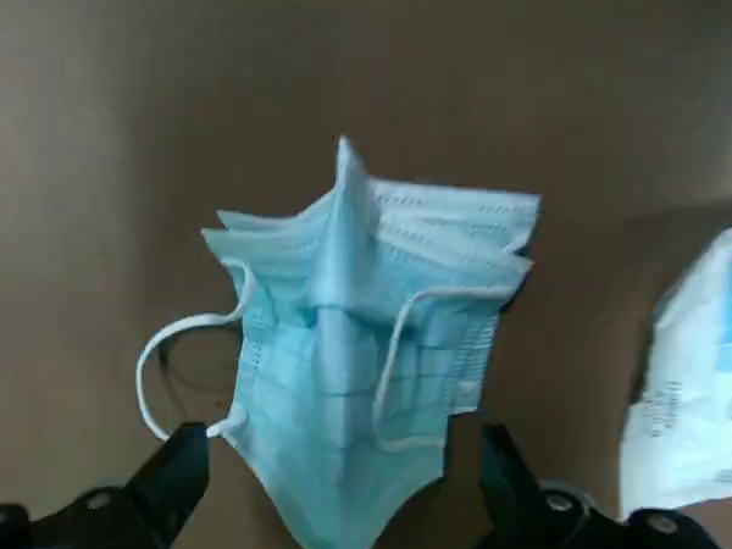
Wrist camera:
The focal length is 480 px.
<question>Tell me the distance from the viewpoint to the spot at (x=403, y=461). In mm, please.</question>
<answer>The spot at (x=403, y=461) appears at a camera distance of 171mm.</answer>
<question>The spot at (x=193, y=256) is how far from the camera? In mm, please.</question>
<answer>The camera sees the spot at (x=193, y=256) at a depth of 157mm.</answer>
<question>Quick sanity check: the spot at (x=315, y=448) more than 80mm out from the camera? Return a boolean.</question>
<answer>true</answer>
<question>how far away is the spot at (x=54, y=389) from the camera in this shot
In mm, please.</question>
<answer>The distance from the camera to the spot at (x=54, y=389) is 175mm.</answer>
